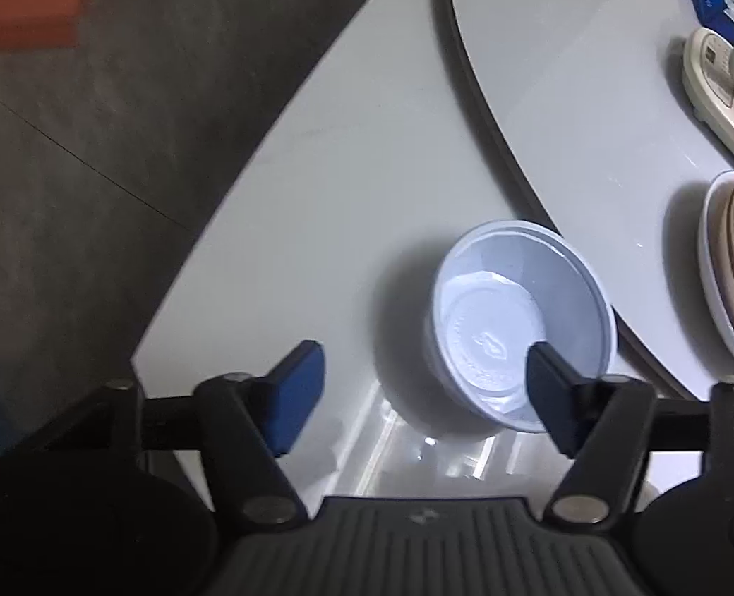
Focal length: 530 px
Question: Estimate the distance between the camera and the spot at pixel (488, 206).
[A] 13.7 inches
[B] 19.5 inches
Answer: A

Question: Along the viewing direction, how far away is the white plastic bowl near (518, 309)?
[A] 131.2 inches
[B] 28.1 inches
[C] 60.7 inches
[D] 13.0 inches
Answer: D

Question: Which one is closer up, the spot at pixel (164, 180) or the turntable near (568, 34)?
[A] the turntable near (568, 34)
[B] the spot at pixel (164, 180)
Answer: A

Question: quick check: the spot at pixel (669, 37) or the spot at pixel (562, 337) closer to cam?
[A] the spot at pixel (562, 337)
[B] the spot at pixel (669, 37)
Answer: A

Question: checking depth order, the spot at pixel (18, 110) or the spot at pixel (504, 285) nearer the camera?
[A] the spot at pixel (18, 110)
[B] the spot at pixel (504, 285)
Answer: B

